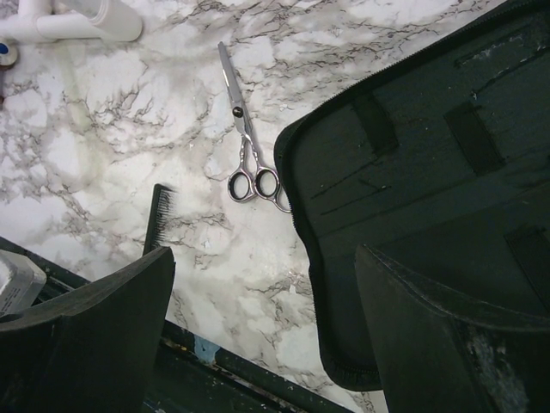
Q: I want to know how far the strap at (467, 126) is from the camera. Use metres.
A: 0.203 metres
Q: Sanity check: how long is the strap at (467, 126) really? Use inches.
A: 1.7 inches
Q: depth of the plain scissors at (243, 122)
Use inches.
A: 11.4 inches
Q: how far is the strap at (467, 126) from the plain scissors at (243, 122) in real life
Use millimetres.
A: 170 millimetres
